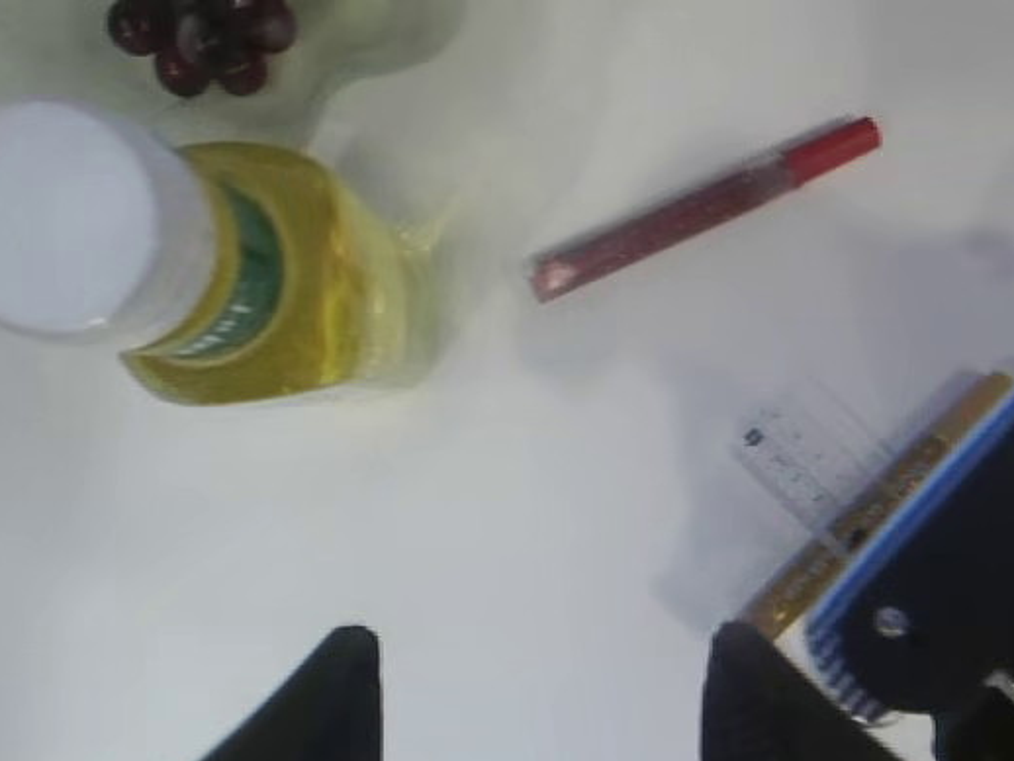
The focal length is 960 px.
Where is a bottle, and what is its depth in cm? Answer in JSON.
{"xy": [224, 265], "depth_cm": 17.5}
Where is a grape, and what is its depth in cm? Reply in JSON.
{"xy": [181, 77], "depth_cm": 32.8}
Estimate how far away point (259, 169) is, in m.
0.216
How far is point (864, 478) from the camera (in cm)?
34.6
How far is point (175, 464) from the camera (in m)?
0.361
